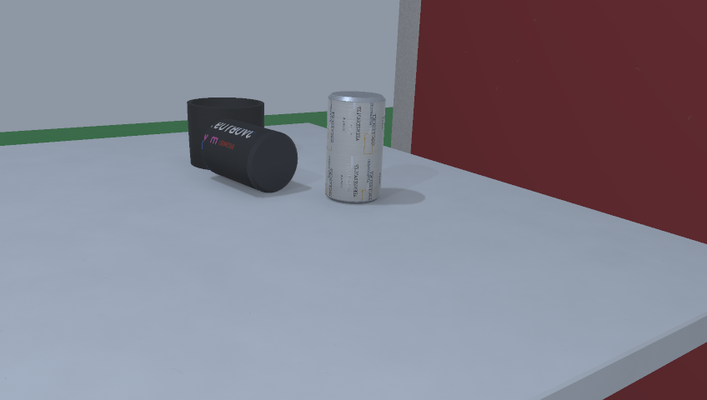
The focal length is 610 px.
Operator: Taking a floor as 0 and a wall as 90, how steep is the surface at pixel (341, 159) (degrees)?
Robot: 90 degrees
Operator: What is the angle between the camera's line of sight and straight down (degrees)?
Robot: 73 degrees
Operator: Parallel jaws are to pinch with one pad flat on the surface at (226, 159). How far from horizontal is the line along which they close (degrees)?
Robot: 0 degrees
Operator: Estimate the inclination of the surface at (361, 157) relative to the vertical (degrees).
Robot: 0 degrees
